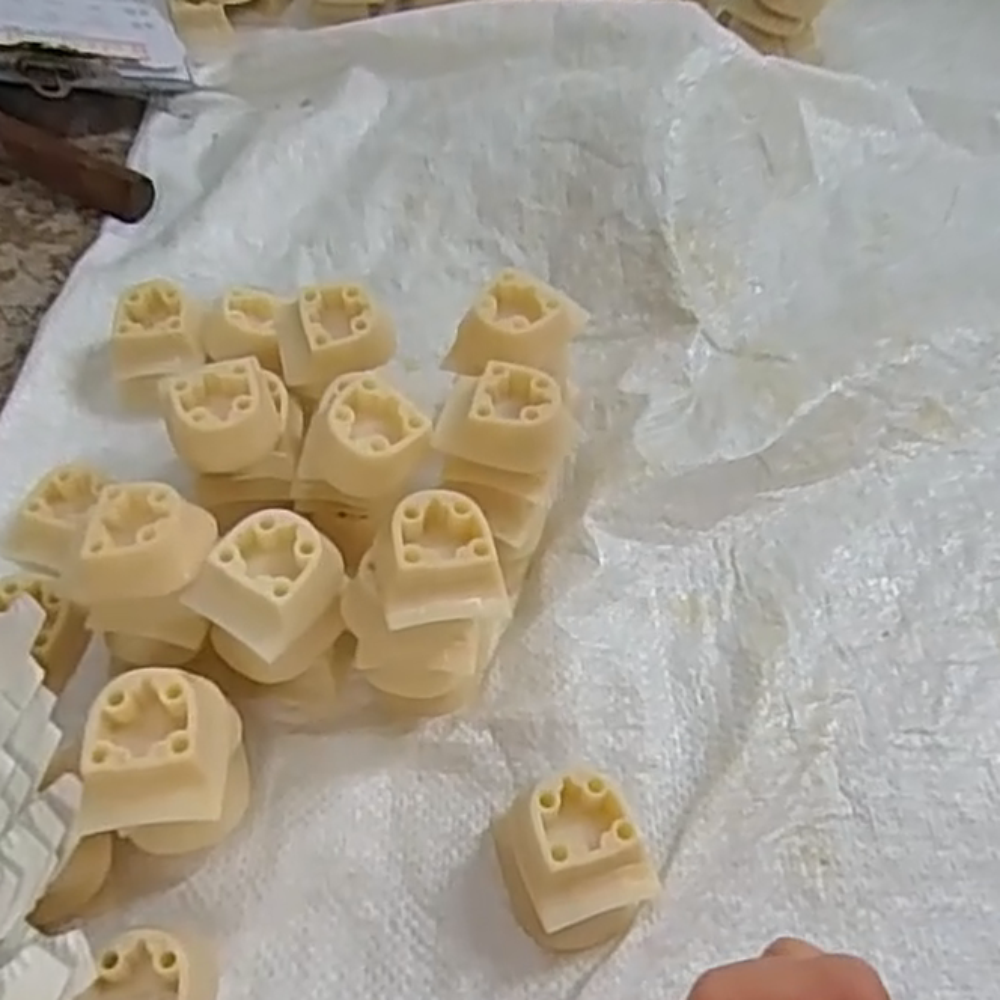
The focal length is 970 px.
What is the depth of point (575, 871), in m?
0.282
